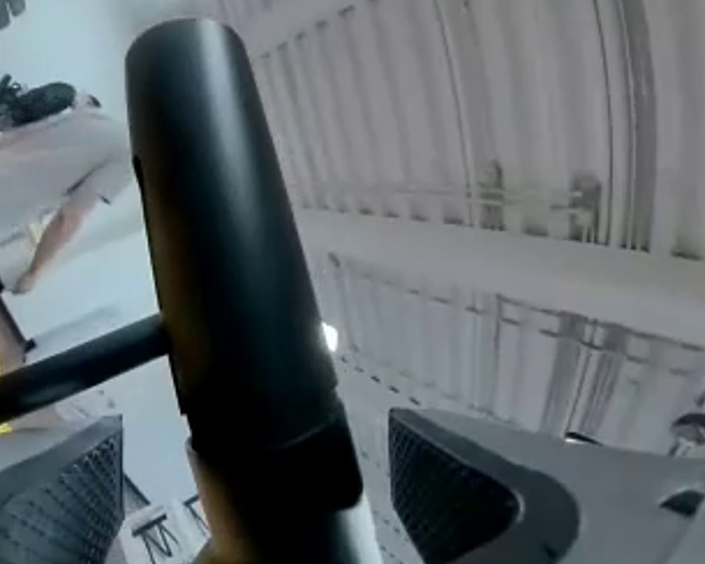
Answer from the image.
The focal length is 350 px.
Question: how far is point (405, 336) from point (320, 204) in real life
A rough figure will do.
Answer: roughly 1.4 m

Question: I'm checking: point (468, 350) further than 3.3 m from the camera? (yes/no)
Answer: no

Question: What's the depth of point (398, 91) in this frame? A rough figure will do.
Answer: roughly 2.0 m

